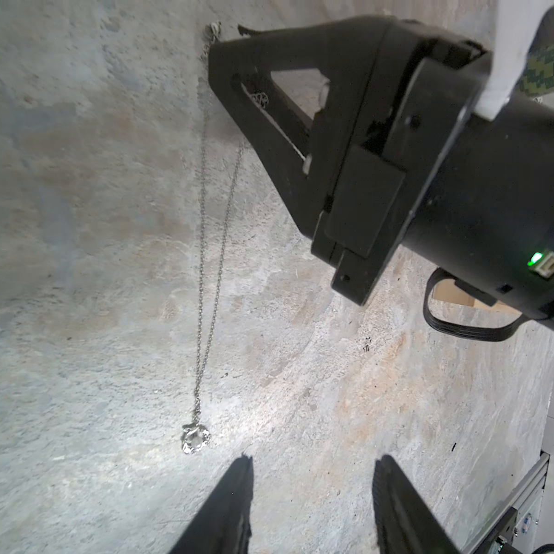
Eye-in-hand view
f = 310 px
fingers to the small shiny pendant near [195, 437] forward along the gripper's pointing direction: 1.9 in
side shift to align with the small shiny pendant near [195, 437]: Left 2.4 in
